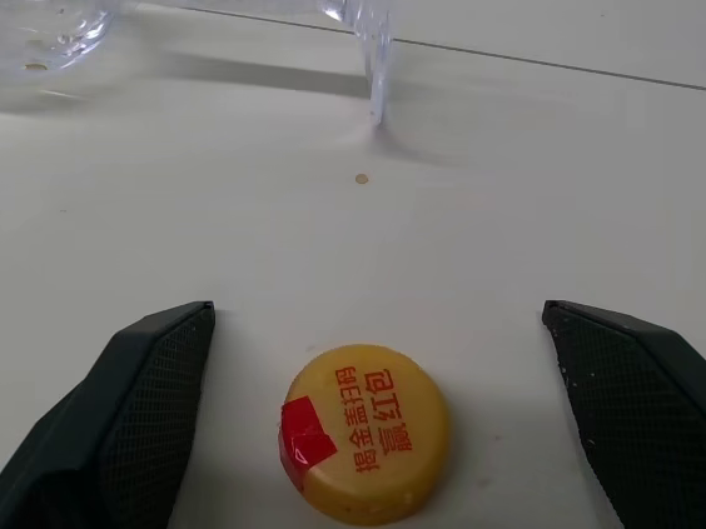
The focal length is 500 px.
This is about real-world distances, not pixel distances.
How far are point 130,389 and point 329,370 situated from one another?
3.7 centimetres

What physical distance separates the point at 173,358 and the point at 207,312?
0.68 inches

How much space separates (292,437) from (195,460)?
2.0cm

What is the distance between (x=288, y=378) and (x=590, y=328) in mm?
58

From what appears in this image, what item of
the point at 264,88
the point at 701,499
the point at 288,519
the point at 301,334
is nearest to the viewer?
the point at 701,499

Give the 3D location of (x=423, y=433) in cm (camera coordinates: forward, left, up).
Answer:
(8.5, -1.2, -2.9)

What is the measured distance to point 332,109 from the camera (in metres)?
0.160

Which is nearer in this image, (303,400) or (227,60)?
(303,400)

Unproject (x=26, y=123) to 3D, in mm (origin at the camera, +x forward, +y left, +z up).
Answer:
(147, 101, 44)

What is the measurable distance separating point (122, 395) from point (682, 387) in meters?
0.073

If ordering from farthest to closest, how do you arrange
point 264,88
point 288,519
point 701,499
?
point 264,88
point 288,519
point 701,499

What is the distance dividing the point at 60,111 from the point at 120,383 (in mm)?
126

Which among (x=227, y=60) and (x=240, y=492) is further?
(x=227, y=60)

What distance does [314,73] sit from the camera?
0.557ft

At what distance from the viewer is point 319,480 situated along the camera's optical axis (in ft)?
0.259

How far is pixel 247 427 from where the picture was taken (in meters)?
0.094

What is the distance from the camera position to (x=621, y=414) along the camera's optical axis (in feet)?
0.254

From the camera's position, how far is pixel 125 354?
0.068m

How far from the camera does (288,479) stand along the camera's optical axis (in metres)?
0.089

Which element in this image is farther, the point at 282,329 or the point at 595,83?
the point at 595,83

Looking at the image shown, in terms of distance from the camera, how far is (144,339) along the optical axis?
0.071 m

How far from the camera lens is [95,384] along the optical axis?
63mm

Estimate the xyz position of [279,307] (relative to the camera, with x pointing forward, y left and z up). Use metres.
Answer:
(0.111, 0.017, -0.010)
